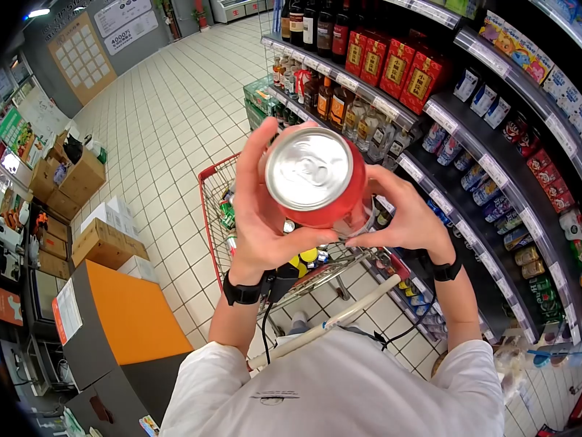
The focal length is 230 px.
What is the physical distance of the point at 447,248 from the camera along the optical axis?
0.25 meters

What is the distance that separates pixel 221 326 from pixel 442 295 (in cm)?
37.1

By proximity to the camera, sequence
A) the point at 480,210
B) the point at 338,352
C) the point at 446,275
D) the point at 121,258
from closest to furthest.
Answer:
the point at 446,275 < the point at 338,352 < the point at 480,210 < the point at 121,258

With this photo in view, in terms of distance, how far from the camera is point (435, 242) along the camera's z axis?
244mm

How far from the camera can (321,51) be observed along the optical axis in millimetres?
682

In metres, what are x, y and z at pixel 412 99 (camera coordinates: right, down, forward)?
(0.347, -0.351, 0.519)

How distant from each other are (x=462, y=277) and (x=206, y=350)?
0.45 metres

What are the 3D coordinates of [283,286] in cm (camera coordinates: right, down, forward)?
(-1.1, 9.2, 29.8)

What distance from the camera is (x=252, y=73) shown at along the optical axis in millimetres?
2435

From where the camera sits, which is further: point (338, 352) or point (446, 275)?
point (338, 352)

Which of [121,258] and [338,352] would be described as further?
[121,258]

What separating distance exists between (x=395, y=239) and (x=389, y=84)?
0.56 m

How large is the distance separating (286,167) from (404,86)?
1.976 feet

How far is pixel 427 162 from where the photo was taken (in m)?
0.70

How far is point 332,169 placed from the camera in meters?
0.14

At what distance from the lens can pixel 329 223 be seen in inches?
6.61

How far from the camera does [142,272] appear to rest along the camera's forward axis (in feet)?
4.42

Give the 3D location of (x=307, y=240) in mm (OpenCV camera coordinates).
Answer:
(13, 18, 178)

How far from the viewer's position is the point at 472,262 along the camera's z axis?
81.7 cm

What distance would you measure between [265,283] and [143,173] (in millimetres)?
2268

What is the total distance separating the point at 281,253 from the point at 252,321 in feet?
0.70

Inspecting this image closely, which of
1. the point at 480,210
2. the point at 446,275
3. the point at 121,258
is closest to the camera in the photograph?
the point at 446,275
